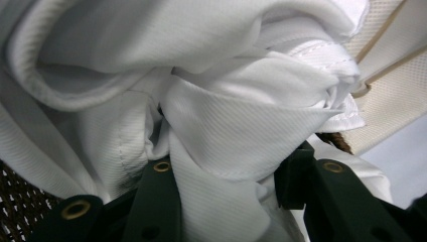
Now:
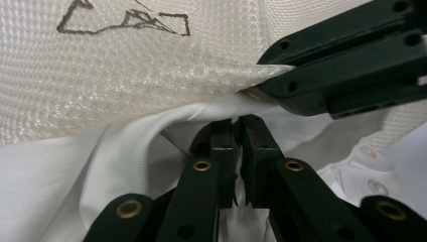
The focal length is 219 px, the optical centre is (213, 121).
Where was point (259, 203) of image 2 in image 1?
on the gripper
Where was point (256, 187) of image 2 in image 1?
on the gripper
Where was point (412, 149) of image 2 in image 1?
out of view
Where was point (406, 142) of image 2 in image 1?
out of view
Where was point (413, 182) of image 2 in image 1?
out of view
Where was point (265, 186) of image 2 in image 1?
on the gripper
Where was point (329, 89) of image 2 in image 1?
on the gripper
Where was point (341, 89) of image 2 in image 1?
on the gripper
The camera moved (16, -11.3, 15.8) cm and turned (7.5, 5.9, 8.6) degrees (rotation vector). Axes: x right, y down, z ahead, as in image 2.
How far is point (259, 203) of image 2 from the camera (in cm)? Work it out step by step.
Same point in image 1: it moves with the camera, so can't triangulate
Depth ≈ 7.2 cm
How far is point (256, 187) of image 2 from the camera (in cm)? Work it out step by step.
Same point in image 1: it moves with the camera, so can't triangulate
Depth ≈ 7.1 cm
